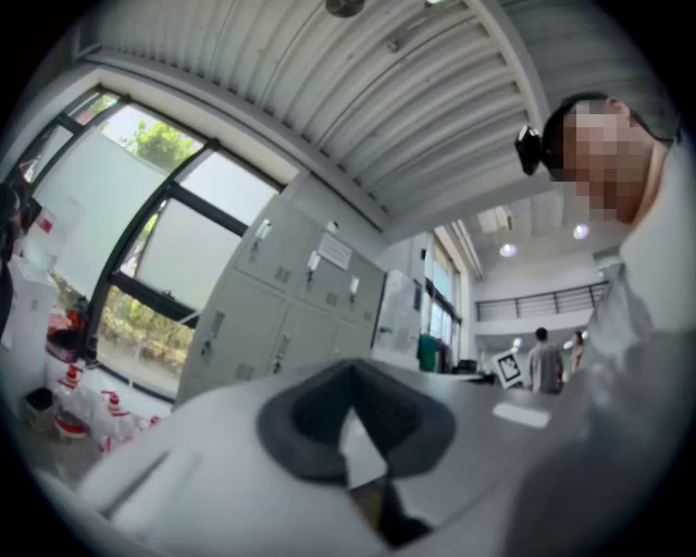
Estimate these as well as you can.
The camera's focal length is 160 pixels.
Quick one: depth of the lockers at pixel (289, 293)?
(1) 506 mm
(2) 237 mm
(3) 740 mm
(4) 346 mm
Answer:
3
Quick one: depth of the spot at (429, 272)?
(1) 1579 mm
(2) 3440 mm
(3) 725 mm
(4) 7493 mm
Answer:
2
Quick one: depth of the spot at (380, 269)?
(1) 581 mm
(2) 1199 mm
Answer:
2
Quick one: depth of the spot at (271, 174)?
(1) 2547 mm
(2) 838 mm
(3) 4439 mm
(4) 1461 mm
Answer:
4
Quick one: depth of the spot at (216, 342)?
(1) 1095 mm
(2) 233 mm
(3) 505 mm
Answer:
3
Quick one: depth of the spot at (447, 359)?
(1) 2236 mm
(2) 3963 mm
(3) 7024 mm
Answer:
1
